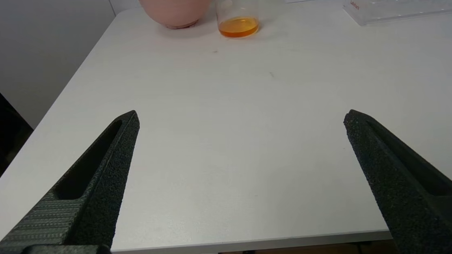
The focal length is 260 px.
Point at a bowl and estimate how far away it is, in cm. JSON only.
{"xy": [174, 2], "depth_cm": 45.9}
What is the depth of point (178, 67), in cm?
40.6
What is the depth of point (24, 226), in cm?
6.5
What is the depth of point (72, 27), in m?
0.671
